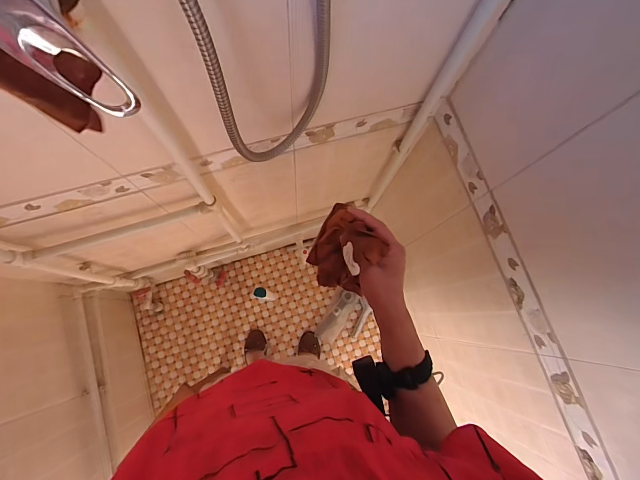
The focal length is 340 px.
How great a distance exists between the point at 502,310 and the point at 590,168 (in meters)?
0.34

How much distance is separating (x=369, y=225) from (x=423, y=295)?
670mm

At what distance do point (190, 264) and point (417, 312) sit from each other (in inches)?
30.00

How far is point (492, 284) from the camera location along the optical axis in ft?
2.22

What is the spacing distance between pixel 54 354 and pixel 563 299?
1.16 m

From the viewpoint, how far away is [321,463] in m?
0.25

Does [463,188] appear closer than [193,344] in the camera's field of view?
Yes

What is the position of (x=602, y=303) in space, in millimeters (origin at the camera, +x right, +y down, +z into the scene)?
(385, 86, 459)

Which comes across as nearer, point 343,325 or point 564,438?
point 564,438

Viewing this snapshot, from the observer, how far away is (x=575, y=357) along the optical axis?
1.734 feet

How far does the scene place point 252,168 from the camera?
702 millimetres

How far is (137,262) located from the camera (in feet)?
3.85

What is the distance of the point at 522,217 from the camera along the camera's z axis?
1.814 feet

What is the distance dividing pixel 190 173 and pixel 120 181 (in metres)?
0.12

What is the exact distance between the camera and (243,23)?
0.36 meters

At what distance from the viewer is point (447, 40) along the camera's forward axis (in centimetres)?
47.8

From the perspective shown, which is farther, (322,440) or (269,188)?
(269,188)

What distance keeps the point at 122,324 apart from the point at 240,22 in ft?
4.07

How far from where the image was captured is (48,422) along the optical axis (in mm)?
819

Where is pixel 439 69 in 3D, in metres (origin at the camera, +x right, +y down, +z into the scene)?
(0.190, -0.271, 0.536)

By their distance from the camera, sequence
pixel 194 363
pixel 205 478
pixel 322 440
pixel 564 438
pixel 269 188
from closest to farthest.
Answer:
pixel 205 478 < pixel 322 440 < pixel 564 438 < pixel 269 188 < pixel 194 363

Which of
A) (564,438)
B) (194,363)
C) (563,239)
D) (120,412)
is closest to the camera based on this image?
(563,239)

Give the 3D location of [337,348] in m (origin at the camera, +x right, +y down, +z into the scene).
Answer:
(0.076, 0.458, 1.420)
